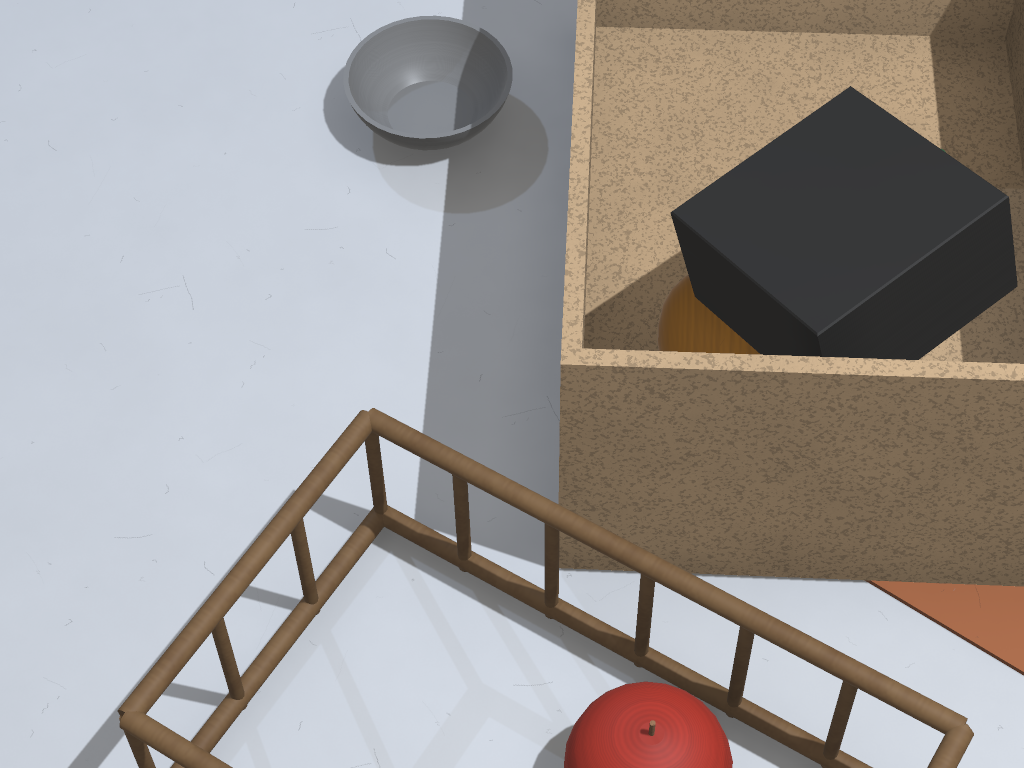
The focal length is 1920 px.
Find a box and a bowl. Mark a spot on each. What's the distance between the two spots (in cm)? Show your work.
Box: pixel (848, 239), depth ~ 85.9 cm
Bowl: pixel (428, 81), depth ~ 113.1 cm
Gap in the image plane ~ 22.9 cm
Depth gap = 113.1 - 85.9 = 27.2 cm
Total distance = sqrt(gap in the image plane**2 + depth gap**2) = sqrt(22.9**2 + 27.2**2) = 35.6 cm
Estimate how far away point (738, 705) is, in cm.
88.7
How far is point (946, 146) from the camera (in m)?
1.093
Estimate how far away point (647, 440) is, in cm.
84.5
